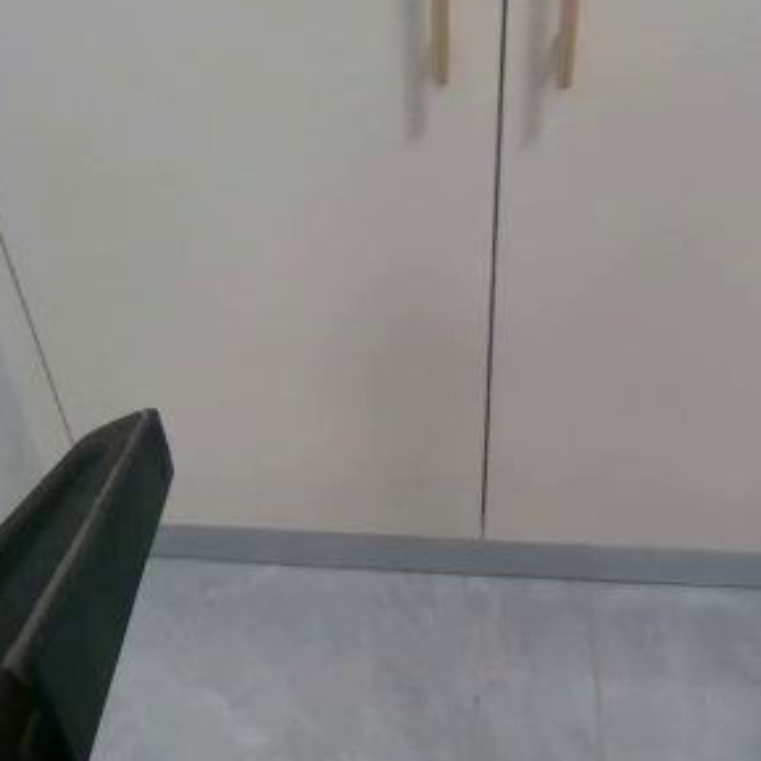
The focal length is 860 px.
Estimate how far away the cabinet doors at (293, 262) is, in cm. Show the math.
Actual size ≈ 39.5 cm
Edges: (11, 262), (491, 262)
Size in the image = 491 − 11 = 480 px
Distance from the camera = focal length × actual size / size in the image = 860 × 39.5 / 480 = 70.8 cm
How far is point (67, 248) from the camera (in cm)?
69.9
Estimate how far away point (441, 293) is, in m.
0.703
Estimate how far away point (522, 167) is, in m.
0.627
